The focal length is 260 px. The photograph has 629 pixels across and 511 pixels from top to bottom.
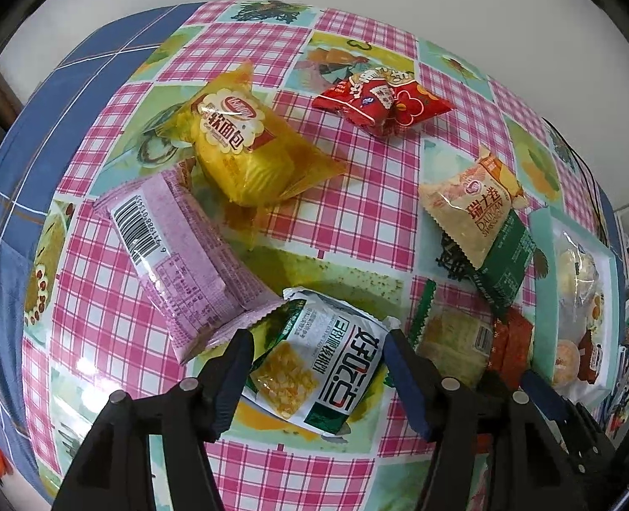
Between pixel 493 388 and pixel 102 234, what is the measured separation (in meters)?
0.282

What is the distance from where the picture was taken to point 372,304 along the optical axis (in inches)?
5.98

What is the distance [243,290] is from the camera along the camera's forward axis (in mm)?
117

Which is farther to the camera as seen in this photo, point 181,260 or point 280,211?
point 280,211

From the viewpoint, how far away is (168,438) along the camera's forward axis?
4.5cm

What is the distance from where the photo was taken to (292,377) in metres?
0.107

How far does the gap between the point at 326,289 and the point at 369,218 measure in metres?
0.055

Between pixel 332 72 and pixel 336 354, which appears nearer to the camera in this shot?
pixel 336 354

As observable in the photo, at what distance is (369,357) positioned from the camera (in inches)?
4.55

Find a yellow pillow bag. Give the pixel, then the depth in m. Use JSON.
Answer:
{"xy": [247, 156], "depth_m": 0.114}

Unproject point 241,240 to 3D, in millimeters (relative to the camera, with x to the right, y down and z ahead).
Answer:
(-43, -9, 147)

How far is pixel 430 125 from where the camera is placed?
0.641ft

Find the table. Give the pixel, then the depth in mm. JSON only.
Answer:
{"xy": [352, 215], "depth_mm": 163}

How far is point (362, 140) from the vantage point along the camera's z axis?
18.0 cm

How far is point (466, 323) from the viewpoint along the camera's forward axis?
0.136 meters

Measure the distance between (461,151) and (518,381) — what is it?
204 millimetres

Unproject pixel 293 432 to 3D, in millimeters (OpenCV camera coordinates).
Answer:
(-13, 103, 125)

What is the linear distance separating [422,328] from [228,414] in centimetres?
11.7

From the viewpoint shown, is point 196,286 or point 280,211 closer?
point 196,286

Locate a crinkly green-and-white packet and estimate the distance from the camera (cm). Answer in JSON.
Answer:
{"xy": [323, 366], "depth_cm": 11.0}
